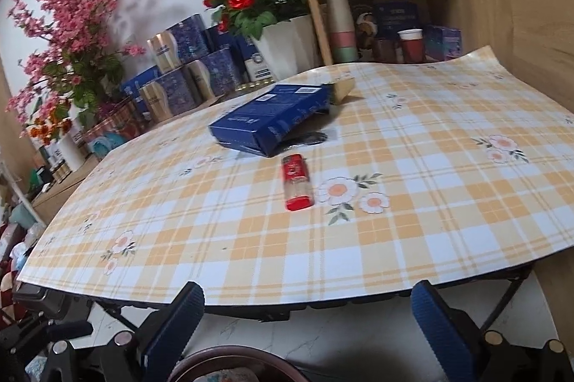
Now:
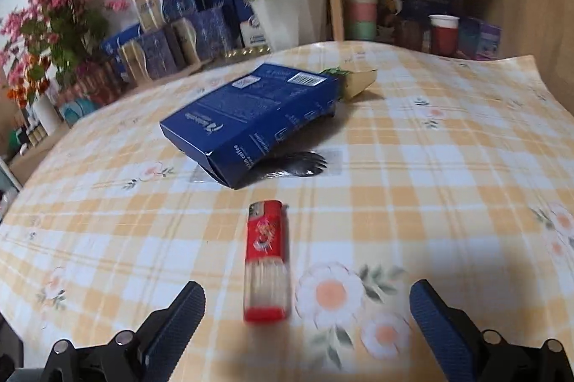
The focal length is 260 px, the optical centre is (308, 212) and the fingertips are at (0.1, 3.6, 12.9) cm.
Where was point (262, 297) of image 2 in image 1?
[296, 196]
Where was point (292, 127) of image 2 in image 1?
[303, 116]
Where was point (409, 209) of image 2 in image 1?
[382, 148]
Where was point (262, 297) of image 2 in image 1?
[297, 196]
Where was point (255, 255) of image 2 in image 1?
[289, 177]
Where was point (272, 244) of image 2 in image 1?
[299, 171]
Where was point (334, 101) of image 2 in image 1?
[327, 101]
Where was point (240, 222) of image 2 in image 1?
[277, 170]
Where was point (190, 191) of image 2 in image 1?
[237, 164]
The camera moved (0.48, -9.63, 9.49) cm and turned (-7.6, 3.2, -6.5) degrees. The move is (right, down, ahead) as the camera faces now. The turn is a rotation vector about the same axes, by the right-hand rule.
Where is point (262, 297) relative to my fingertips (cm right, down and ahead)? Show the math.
Same point in image 1: (296, 196)
Lens distortion: small
With the camera's turn undone = (296, 196) rotated by (7.6, -3.2, 6.5) degrees = (285, 159)
Parallax in y = 159 - 297 = -138 px
Pixels from centre = 159 - 212 = -53 px
Depth = (focal length * move down - pixels from centre * move ahead) / parallax = (260 * (-9.63) - (-53) * 9.49) / (-138) = (-2503.8 - (-502.97)) / (-138) = -2000.83 / (-138) = 14.5 cm
Right of the camera ~ -2.7 cm
Down from the camera ~ 5.0 cm
From the fingertips = (right, down, depth) - fingertips = (-2.7, 5.0, 14.5) - (0.1, 3.6, 12.9) = (-2.8, 1.4, 1.6) cm
Would closing now pinch that exact spot? maybe
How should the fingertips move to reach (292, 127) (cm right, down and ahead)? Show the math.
Same point in image 1: (303, 116)
Lens distortion: too large to triangulate
Estimated depth ~ 20.5 cm
Right of the camera ~ -1.3 cm
Down from the camera ~ -7.0 cm
From the fingertips = (right, down, depth) - fingertips = (-1.3, -7.0, 20.5) - (0.1, 3.6, 12.9) = (-1.4, -10.6, 7.6) cm
Would closing now pinch that exact spot? no
